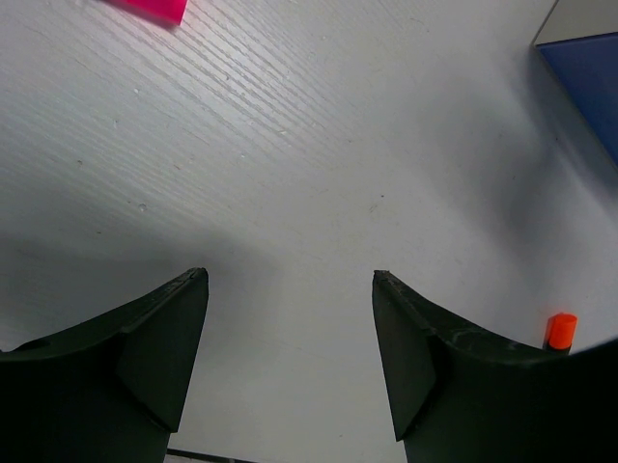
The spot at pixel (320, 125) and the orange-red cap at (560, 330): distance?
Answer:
Roughly 354 millimeters.
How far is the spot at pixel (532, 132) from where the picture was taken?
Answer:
Roughly 302 millimeters.
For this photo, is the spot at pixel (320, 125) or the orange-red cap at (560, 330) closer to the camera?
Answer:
The spot at pixel (320, 125).
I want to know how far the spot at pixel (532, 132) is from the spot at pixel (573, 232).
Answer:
Roughly 132 millimeters.
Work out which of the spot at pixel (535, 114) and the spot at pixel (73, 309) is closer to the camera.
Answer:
The spot at pixel (73, 309).
